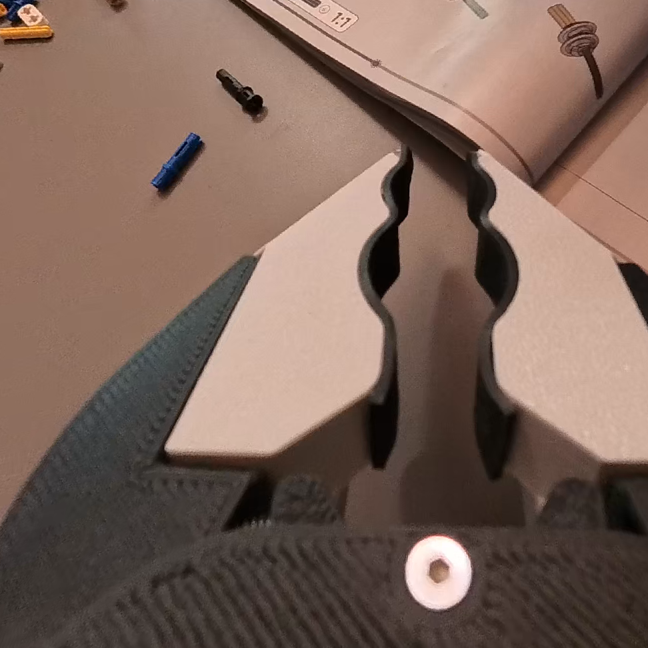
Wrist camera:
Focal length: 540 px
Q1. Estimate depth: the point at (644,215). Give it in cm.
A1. About 15.0 centimeters

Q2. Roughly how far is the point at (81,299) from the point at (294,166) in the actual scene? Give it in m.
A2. About 0.083 meters

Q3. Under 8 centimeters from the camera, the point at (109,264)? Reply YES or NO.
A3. NO

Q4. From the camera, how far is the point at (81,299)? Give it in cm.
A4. About 20.5 centimeters

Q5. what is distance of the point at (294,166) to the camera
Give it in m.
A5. About 0.193 meters

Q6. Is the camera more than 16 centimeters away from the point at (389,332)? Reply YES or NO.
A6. NO

